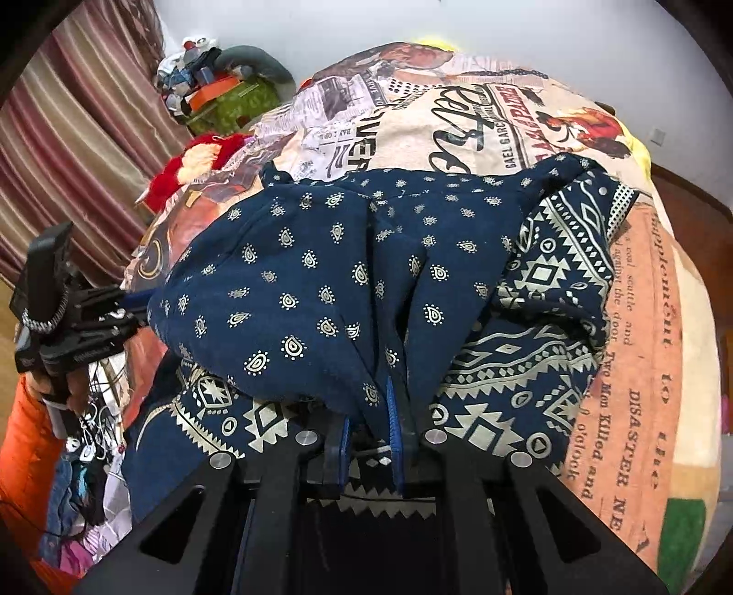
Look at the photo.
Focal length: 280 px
Input: The surface at (155, 305) closer than the surface at (542, 367)?
Output: no
Input: The surface at (205, 107) closer than the garment at pixel (311, 283)?
Output: no
Input: Please report the distance between the lens and the surface at (379, 343).
Output: 0.139 m
Input: Give me the depth of the surface at (169, 463).
Output: 0.113 m
Input: The surface at (349, 309) is how far from the camera?
Output: 0.141 m
Input: How far do you reckon the surface at (349, 309) is from the surface at (169, 463)?
Output: 0.140 m
Input: distance from camera to the surface at (389, 311)?
Output: 0.145 m
